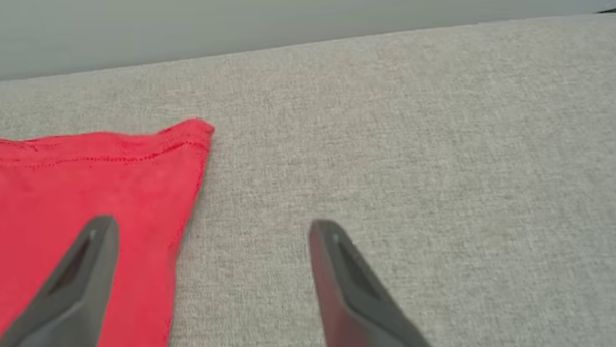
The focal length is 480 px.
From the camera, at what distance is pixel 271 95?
0.280m

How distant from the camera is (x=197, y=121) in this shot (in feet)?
0.837

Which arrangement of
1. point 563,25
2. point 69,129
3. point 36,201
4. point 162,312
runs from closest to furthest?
point 162,312 < point 36,201 < point 69,129 < point 563,25

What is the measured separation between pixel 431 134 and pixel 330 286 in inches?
7.27

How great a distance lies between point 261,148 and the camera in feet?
0.832

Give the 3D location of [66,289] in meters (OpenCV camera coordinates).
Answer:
(-0.042, 0.021, 0.077)

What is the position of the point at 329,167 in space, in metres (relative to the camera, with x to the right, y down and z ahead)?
(0.010, -0.003, 0.248)

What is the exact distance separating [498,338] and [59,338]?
0.588ft

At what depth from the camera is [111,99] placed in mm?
276

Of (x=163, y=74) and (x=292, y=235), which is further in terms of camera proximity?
(x=163, y=74)

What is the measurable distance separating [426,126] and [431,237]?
0.066 meters

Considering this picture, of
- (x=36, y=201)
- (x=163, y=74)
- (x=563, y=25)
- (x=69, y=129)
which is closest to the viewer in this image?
(x=36, y=201)

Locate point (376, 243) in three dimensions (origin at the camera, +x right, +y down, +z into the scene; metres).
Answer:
(0.029, 0.031, 0.224)

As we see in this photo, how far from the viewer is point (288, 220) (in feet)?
0.747

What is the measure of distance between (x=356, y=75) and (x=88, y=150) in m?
0.159

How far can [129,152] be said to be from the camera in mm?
243

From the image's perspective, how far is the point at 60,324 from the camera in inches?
2.75

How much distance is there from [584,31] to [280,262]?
24.1cm

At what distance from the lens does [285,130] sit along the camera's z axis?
0.860 feet

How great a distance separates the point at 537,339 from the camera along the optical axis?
206mm

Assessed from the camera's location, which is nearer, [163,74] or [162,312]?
[162,312]

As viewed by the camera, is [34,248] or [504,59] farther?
[504,59]

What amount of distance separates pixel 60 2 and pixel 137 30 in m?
0.081
